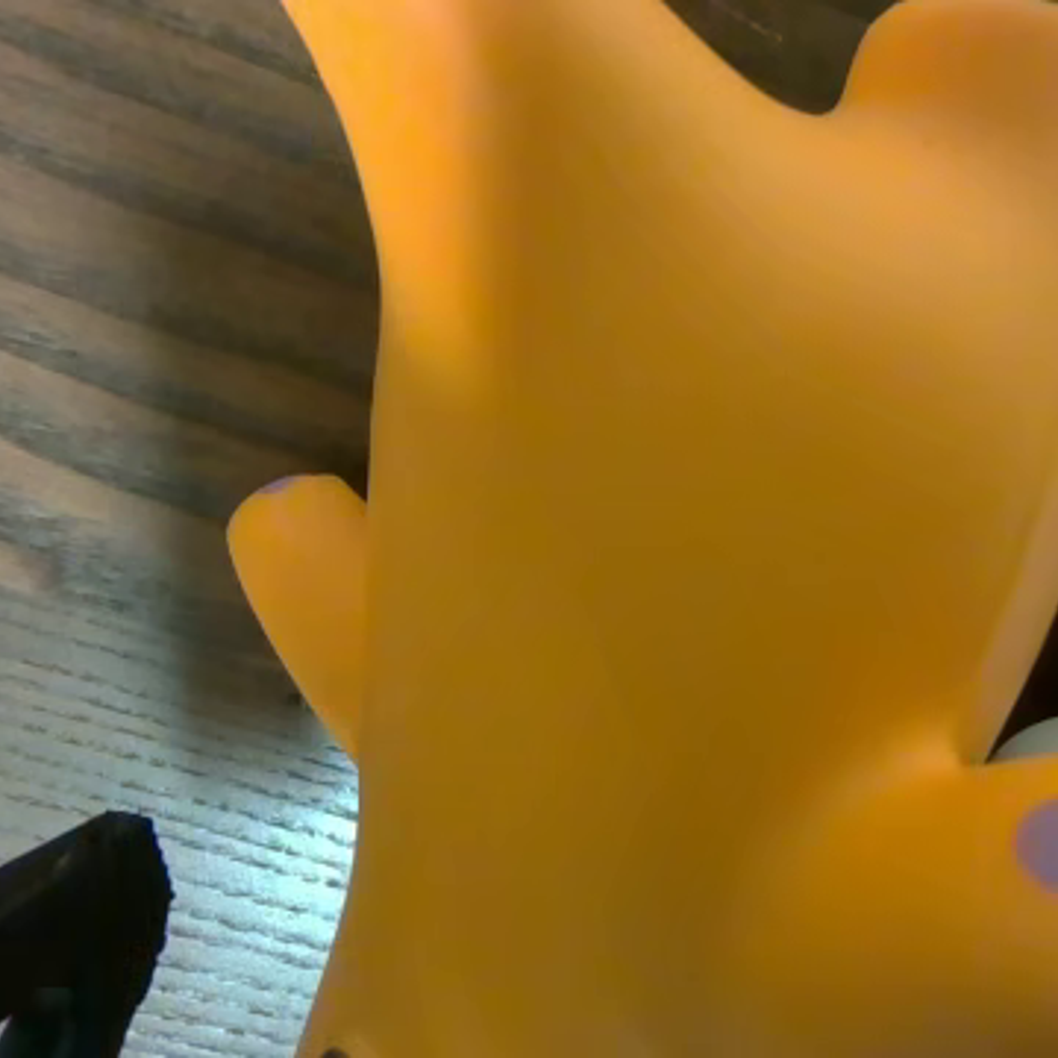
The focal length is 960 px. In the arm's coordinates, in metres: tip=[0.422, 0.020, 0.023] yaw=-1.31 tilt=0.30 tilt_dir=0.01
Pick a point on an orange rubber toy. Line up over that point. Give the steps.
Orange rubber toy: at (656, 630)
Spot straight below the gripper: (591, 869)
Error right in the picture ≈ 0.004 m
Error up in the picture ≈ 0.030 m
Picture right, in the arm's axes = (cos(yaw), sin(yaw)) = (cos(-1.31), sin(-1.31)) = (0.258, -0.966)
Picture up, in the arm's axes = (-sin(yaw), cos(yaw)) = (0.966, 0.258)
Move = error right × picture right + error up × picture up = 0.004 × (0.258, -0.966) + 0.030 × (0.966, 0.258) = (0.030, 0.004) m
New position = tip + move = (0.422, 0.020) + (0.030, 0.004) = (0.452, 0.024) m
Length of the move = √(0.030² + 0.004²) = 0.030 m
Lined up already (within 0.02 m)? 0.030 ≥ 0.02, so no
